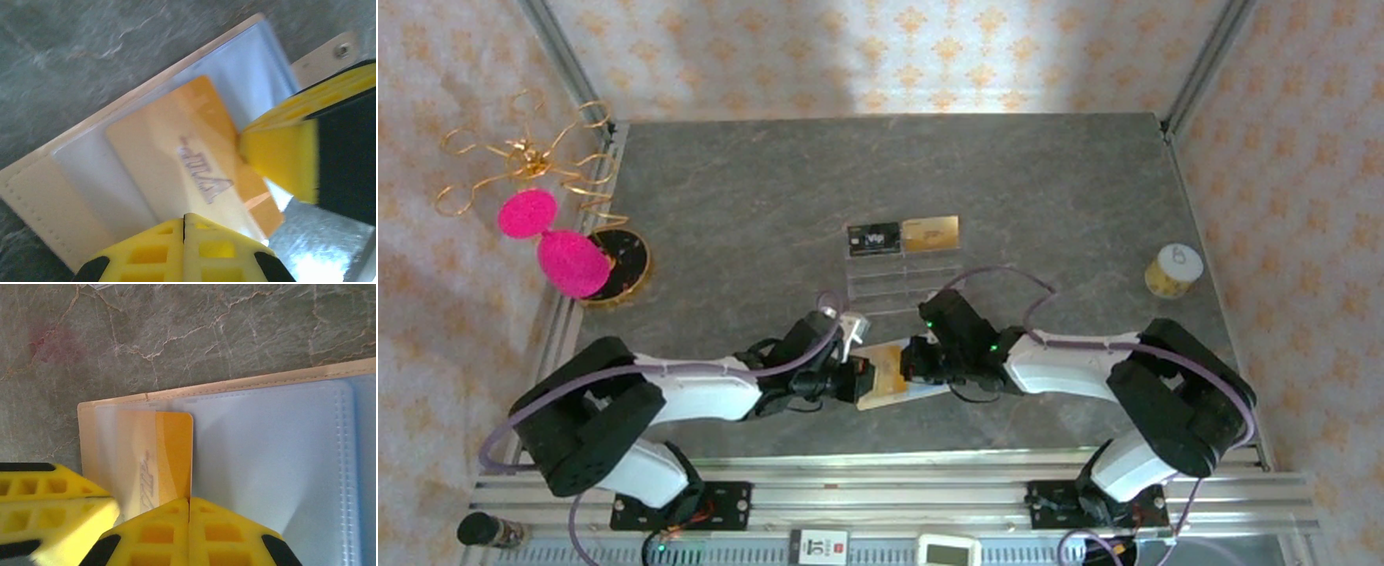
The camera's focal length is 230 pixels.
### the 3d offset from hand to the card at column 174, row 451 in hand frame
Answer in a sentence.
In the tool frame, the card at column 174, row 451 is offset from the fingertips by 0.01 m left, 0.02 m up and 0.02 m forward.

